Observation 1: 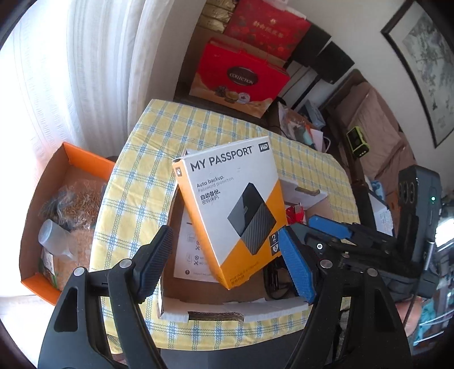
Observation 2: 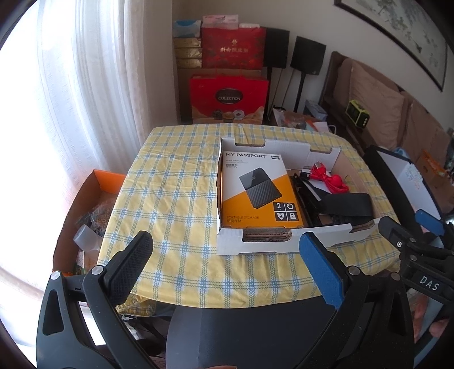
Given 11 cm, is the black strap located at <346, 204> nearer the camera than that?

no

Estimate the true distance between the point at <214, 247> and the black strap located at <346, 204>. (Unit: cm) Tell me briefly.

Around 21.9 cm, point to point.

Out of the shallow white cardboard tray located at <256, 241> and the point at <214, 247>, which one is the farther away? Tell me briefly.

That's the point at <214, 247>.

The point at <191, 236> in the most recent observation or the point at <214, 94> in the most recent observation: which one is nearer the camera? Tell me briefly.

Pretty sure it's the point at <191, 236> in the most recent observation.

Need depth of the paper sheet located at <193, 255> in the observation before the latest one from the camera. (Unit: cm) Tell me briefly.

Its depth is about 19.9 cm.

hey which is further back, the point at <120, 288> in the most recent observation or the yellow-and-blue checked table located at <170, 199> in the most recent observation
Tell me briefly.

The yellow-and-blue checked table located at <170, 199> in the most recent observation, I'd say.

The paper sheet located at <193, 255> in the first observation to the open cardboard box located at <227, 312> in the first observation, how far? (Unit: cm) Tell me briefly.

About 8.3 cm.

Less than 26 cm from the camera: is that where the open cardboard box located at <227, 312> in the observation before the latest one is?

yes

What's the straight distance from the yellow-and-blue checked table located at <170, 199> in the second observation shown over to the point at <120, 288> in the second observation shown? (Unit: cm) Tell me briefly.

About 22.6 cm apart.

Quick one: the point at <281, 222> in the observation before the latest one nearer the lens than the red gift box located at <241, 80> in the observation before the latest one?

yes

